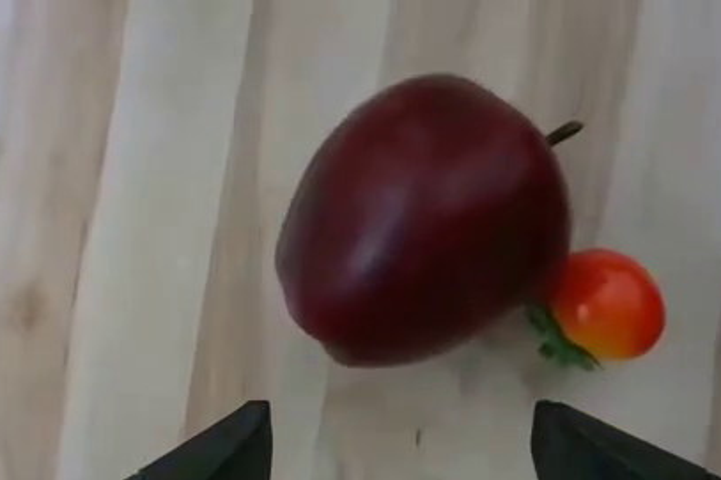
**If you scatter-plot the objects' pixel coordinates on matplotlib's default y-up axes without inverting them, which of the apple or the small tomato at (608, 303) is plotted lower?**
the apple

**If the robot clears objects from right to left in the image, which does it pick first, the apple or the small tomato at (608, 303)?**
the small tomato

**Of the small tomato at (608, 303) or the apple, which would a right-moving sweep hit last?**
the small tomato

